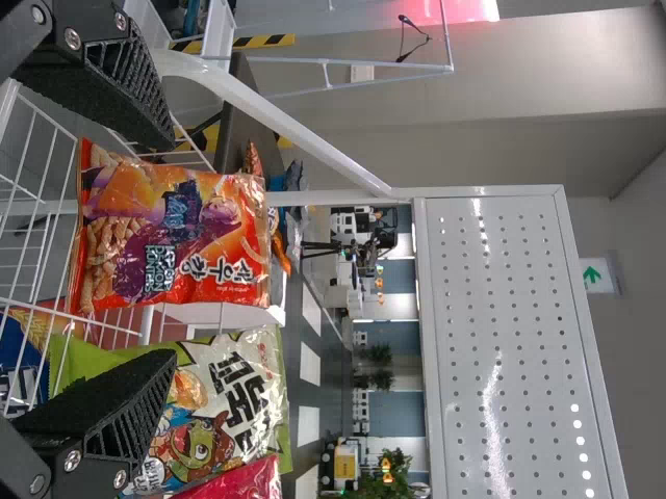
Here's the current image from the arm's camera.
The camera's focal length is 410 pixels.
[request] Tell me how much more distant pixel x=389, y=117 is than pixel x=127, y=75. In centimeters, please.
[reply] 192.9 centimeters
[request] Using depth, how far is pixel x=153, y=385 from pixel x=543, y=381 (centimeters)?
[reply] 44.7 centimeters
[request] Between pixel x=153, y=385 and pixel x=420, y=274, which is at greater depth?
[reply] Pixel x=420, y=274
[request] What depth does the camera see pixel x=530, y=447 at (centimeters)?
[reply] 43.0 centimeters
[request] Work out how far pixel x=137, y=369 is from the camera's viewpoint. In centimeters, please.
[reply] 12.8 centimeters
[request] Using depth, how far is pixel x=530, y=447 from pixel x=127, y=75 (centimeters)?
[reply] 48.6 centimeters
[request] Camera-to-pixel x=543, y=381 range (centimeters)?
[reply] 45.1 centimeters
